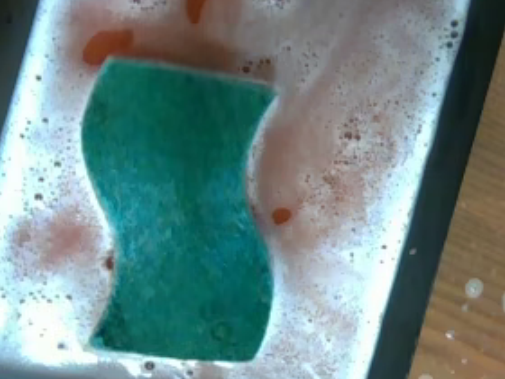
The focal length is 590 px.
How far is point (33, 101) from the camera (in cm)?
22.7
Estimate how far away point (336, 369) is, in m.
0.271
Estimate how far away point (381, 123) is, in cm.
26.6
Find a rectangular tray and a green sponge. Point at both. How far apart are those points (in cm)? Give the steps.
Rectangular tray: pixel (431, 249), depth ≈ 26.4 cm
Green sponge: pixel (181, 206), depth ≈ 22.5 cm
Offset in the image plane ≈ 10.4 cm
Depth offset = 26.4 − 22.5 = 3.9 cm
Total distance = √(offset in the image plane² + depth offset²) = √(10.4² + 3.9²) = 11.1 cm
